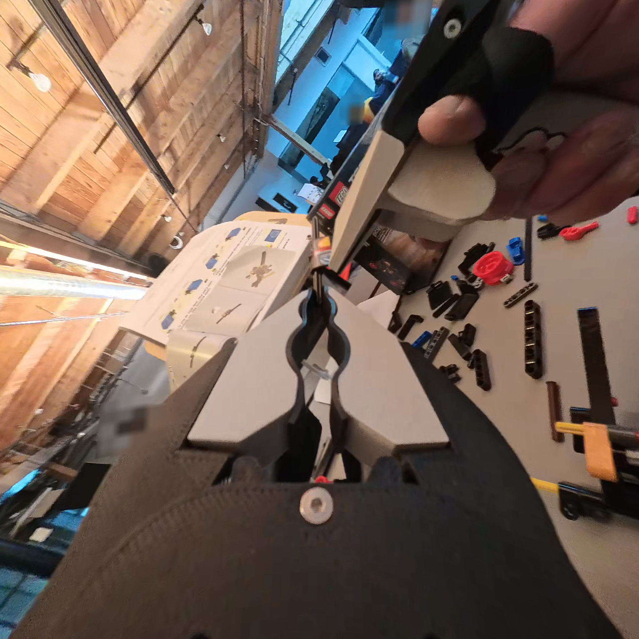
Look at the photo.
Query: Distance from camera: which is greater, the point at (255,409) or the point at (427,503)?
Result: point at (255,409)
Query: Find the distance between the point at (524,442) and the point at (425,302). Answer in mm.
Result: 224
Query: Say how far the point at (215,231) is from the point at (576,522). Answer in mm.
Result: 641
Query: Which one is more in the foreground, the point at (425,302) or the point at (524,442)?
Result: point at (524,442)
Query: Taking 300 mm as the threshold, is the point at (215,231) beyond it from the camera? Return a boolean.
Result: true
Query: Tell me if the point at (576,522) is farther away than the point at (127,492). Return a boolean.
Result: true
